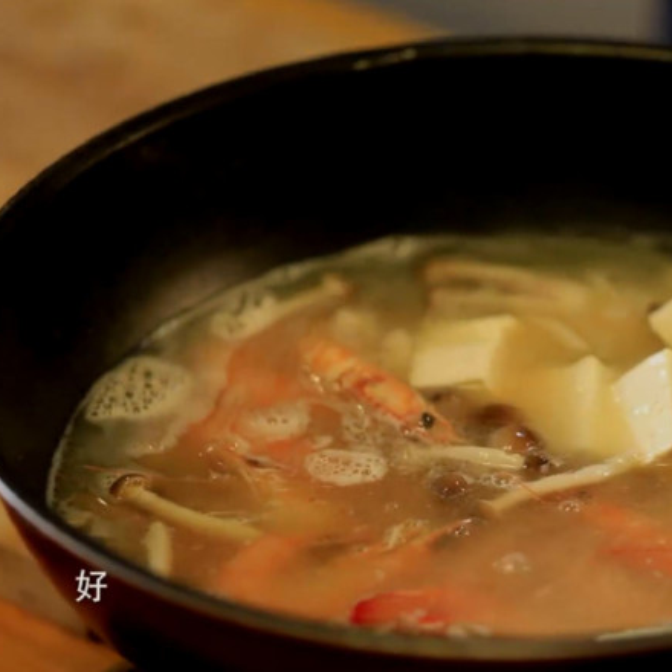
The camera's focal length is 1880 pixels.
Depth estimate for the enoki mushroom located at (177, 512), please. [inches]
~16.7 inches.
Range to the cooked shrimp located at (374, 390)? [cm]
~46.2 centimeters.
